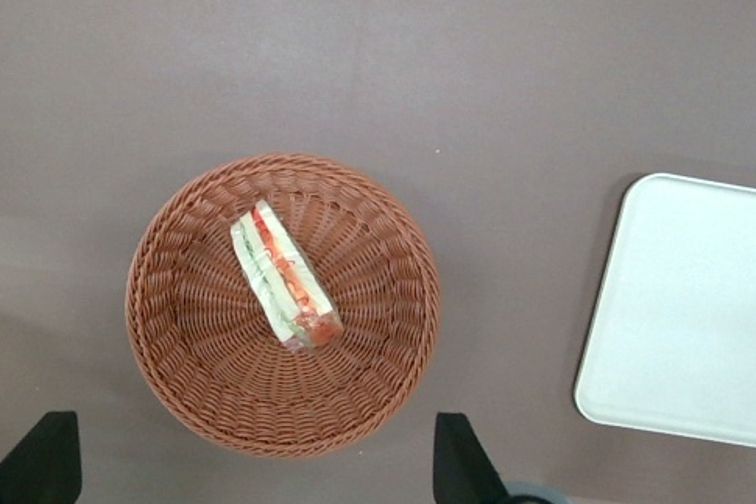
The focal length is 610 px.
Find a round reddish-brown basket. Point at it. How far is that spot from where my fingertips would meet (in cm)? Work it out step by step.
Where the fingertips would meet: at (261, 422), depth ≈ 16.3 cm
Round reddish-brown basket: at (178, 345), depth ≈ 60.1 cm
Forward = object depth − fingertip depth = 60.1 − 16.3 = 43.8 cm
Right of the fingertips ≈ -11.5 cm
Down from the fingertips ≈ 6.4 cm
Distance = √(forward² + right² + down²) = √(43.8² + (-11.5)² + 6.4²) = 45.7 cm
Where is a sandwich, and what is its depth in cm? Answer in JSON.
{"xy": [284, 280], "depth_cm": 51.2}
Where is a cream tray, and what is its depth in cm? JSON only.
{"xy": [708, 315], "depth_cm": 61.3}
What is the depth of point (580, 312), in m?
0.616
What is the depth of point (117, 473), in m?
0.651
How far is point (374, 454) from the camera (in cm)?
64.5
